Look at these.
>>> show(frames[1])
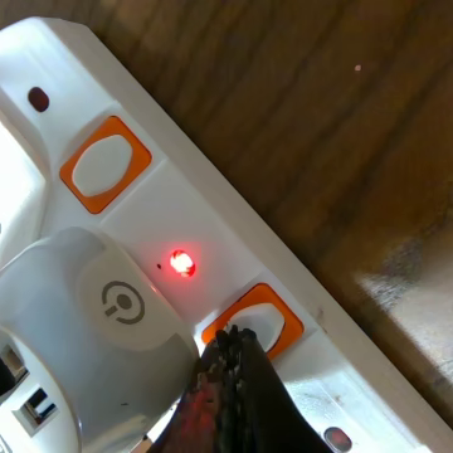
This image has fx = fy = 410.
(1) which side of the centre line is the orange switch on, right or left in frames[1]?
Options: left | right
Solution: left
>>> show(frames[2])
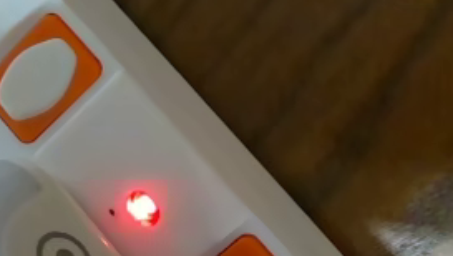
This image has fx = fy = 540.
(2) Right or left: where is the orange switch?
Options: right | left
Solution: left
